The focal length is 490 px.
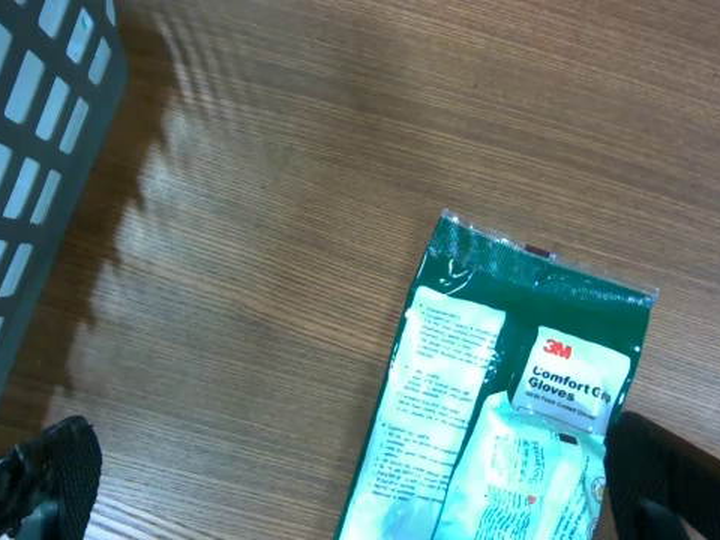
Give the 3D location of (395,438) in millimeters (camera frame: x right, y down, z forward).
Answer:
(19, 91, 264)

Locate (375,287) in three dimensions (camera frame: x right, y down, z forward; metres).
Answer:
(0.009, 0.010, 0.282)

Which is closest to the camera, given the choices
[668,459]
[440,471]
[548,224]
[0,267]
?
[668,459]

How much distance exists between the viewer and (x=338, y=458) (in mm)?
276

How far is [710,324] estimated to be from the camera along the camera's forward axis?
292mm

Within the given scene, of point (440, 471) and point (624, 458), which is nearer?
point (624, 458)

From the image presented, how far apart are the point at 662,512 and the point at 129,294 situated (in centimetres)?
26.8

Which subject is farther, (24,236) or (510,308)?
(510,308)

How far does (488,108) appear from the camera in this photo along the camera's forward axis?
0.293 meters

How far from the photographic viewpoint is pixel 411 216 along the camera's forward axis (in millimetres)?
286

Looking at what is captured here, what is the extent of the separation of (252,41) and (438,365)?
21.7 cm

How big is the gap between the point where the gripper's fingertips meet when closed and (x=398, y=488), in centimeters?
18.8

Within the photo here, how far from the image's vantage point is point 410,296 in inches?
10.83

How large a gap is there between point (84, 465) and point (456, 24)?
0.298 metres

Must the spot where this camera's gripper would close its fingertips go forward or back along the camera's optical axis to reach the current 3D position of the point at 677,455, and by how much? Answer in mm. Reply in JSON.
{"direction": "back", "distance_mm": 17}

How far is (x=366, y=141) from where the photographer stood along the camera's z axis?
28.7 centimetres

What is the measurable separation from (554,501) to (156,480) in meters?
0.211

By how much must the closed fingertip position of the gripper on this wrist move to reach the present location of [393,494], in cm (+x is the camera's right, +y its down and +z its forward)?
(2.0, 8.7, 16.6)

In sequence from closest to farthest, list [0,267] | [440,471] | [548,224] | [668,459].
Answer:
[668,459] → [0,267] → [440,471] → [548,224]

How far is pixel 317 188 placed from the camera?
284 mm

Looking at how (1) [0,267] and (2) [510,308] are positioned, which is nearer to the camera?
(1) [0,267]

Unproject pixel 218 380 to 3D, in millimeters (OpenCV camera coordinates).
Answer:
(-80, 63, 275)

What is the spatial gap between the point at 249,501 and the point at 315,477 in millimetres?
39

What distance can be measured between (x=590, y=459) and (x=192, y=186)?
0.257 m

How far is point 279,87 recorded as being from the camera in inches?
11.29

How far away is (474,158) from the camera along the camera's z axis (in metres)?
0.290

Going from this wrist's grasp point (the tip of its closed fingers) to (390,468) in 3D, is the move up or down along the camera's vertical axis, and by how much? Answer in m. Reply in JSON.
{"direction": "down", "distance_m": 0.073}
